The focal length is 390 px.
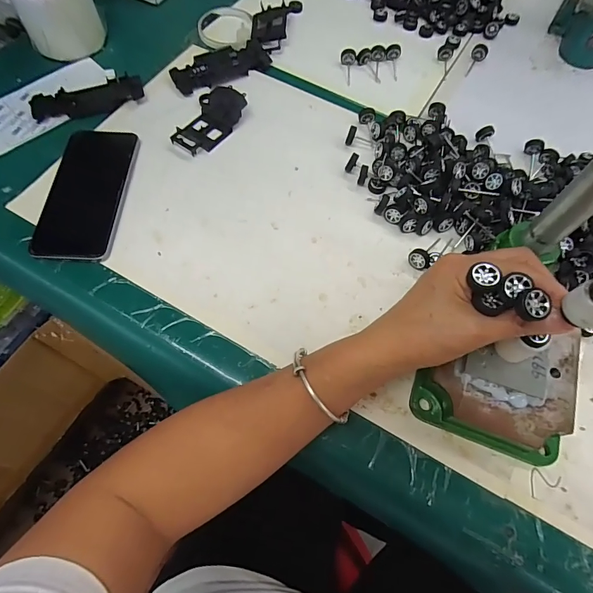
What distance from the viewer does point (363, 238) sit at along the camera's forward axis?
0.395 metres

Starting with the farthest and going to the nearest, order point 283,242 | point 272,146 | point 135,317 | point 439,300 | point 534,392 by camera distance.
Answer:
point 272,146 > point 283,242 > point 135,317 > point 534,392 > point 439,300

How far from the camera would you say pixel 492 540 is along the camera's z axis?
0.287 meters

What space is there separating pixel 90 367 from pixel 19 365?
0.132 metres

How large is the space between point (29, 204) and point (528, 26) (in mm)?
686

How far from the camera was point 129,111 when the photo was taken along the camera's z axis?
1.495ft

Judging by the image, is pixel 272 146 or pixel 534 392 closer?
pixel 534 392

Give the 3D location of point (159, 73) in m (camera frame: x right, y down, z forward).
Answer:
(-0.168, -0.272, 0.476)

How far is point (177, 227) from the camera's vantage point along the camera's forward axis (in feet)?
1.293

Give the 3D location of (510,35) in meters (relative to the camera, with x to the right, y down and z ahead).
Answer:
(0.302, -0.367, 0.548)

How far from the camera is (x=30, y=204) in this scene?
0.387 m

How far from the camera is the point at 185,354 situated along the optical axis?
1.116ft

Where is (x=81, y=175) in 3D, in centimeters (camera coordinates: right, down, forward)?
(-22.1, -12.4, 40.1)

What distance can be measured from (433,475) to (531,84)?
0.496 meters

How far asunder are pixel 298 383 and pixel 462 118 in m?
0.397

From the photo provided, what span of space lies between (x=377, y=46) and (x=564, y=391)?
1.489 feet

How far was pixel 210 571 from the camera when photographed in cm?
42.0

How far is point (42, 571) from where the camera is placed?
0.642ft

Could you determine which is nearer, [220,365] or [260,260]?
[220,365]

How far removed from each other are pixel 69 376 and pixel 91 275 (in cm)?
54.2

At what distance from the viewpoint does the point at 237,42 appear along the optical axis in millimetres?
509

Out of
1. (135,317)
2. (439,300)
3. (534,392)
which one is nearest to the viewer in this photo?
(439,300)

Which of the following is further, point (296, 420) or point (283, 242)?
point (283, 242)
